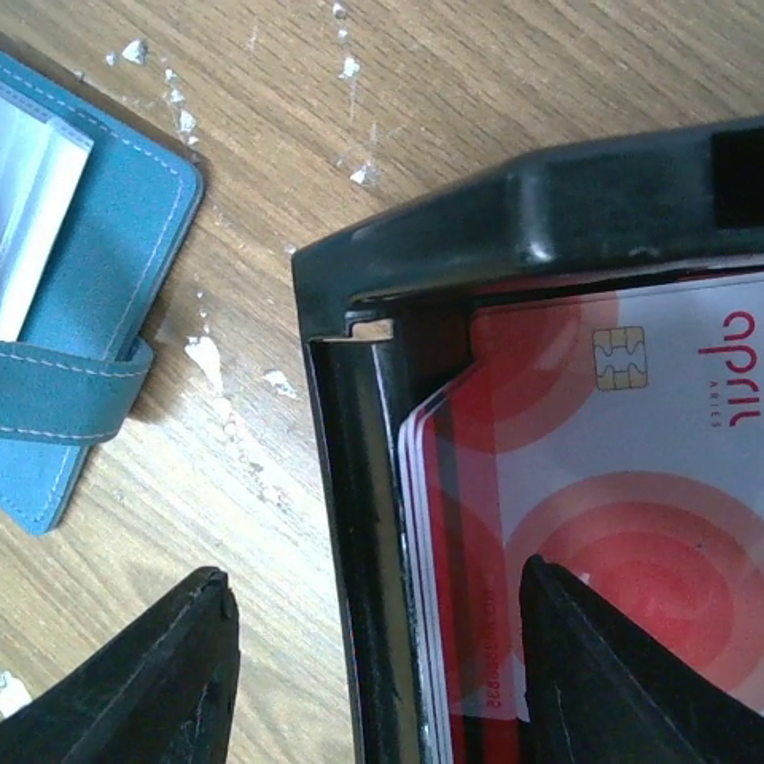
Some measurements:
[INFO] the card holder seen at [53, 390] left or right of hand: Left
